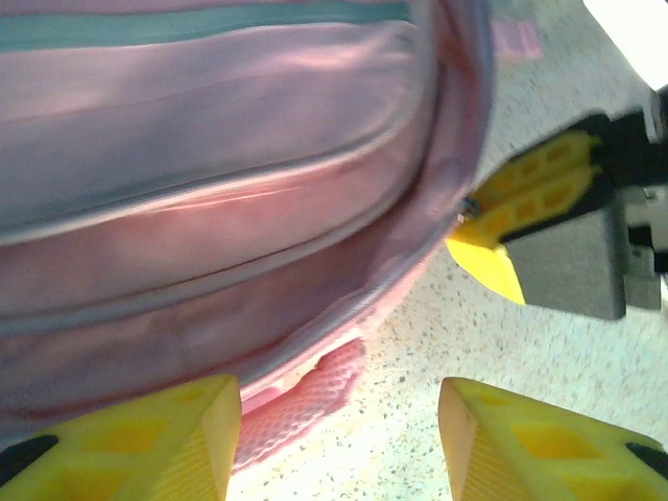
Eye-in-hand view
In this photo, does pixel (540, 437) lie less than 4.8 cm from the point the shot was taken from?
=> no
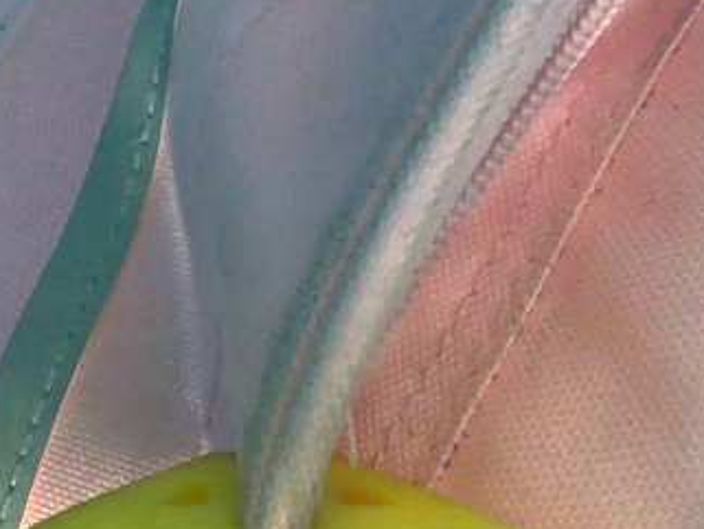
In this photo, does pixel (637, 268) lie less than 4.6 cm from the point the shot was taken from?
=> no
